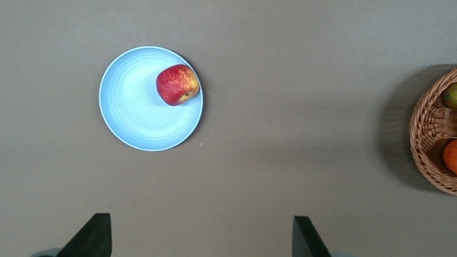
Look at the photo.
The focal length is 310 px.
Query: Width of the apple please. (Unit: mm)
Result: 71
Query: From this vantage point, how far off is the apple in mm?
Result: 527
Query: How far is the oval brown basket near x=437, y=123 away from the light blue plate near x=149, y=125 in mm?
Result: 537
